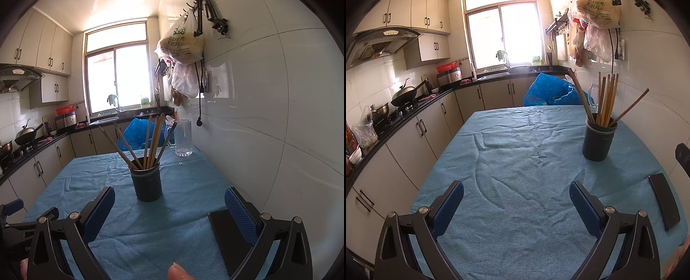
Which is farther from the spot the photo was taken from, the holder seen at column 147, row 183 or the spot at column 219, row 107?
The spot at column 219, row 107.
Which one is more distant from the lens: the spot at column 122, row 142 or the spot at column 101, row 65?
The spot at column 101, row 65.
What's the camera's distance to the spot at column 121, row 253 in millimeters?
About 185 mm.
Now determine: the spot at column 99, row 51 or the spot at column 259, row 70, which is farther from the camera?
The spot at column 99, row 51.
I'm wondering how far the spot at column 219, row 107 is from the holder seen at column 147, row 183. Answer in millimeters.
About 473 mm.
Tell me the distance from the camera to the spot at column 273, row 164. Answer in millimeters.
About 296 mm.
